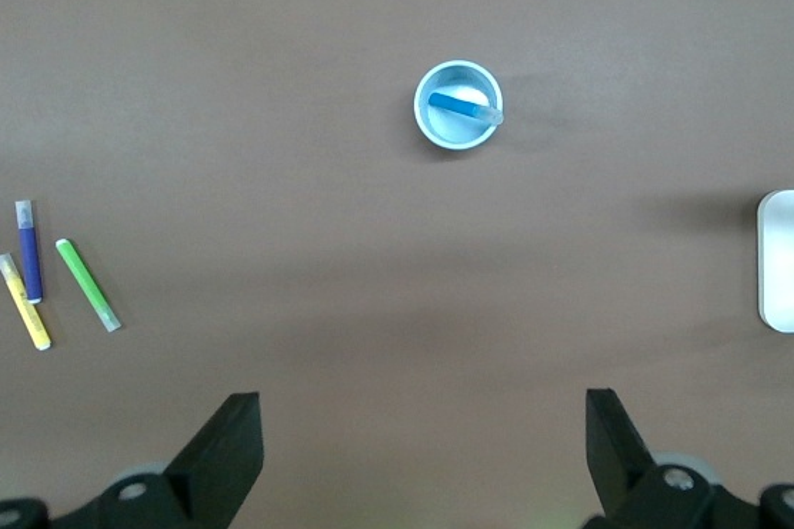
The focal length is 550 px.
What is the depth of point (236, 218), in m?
0.689
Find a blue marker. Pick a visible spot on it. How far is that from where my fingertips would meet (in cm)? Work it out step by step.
Where the fingertips would meet: pixel (423, 402), depth ≈ 16.4 cm
Blue marker: pixel (23, 206), depth ≈ 69.3 cm
Ahead = object depth − fingertip depth = 69.3 − 16.4 = 52.9 cm
Right of the fingertips ≈ -54.2 cm
Down from the fingertips ≈ -5.3 cm
Straight-line distance = √(ahead² + right² + down²) = √(52.9² + (-54.2)² + (-5.3)²) = 75.9 cm
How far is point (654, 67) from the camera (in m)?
0.645
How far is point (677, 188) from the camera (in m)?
0.655
